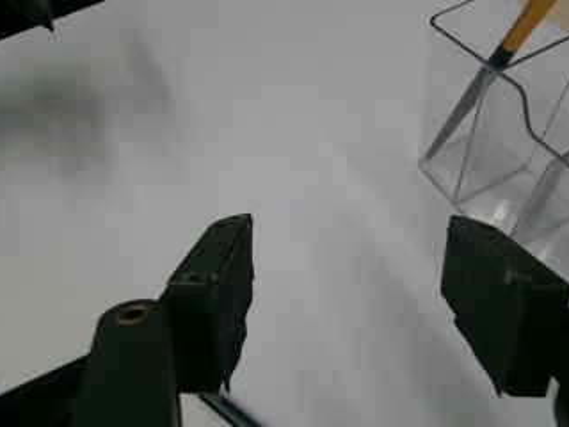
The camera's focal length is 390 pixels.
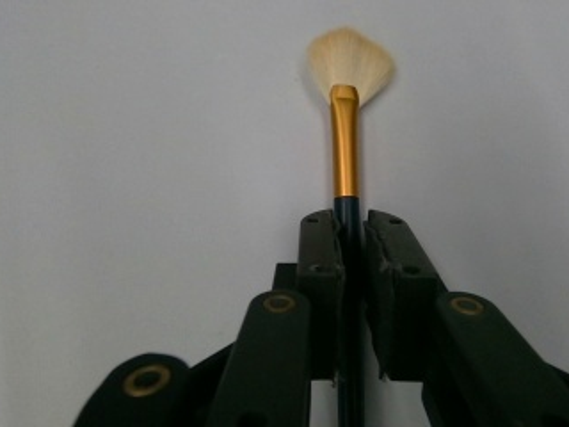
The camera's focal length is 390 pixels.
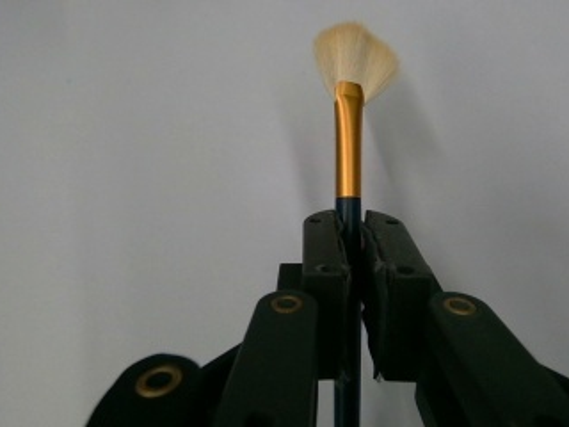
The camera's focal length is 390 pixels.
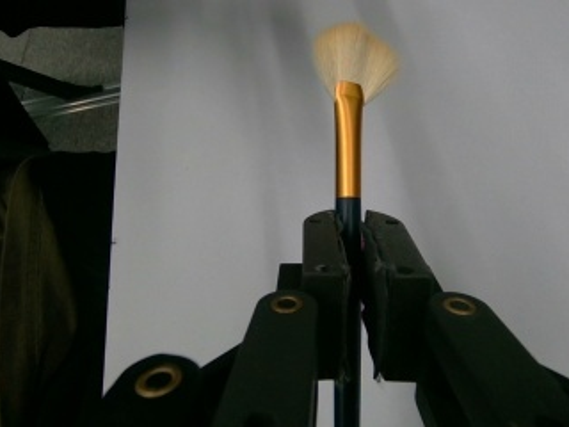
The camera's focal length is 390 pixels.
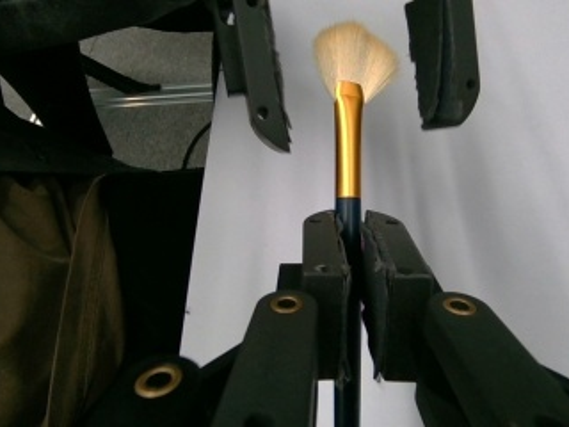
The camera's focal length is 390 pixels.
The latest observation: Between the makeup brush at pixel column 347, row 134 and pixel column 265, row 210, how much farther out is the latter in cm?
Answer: about 16 cm
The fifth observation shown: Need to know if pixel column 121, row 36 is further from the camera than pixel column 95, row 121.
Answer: yes
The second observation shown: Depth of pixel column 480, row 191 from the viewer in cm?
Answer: about 11 cm
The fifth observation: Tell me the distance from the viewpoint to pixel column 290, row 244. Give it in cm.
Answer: about 23 cm
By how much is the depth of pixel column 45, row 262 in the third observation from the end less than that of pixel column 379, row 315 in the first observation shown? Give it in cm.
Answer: 5 cm
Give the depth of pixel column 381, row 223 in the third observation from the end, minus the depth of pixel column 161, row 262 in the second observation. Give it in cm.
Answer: -2 cm
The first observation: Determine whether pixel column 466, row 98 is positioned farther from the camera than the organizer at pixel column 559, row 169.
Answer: yes
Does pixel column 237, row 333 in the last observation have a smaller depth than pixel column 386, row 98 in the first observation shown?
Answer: yes
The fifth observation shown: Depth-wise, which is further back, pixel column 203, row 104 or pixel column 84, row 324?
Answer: pixel column 203, row 104
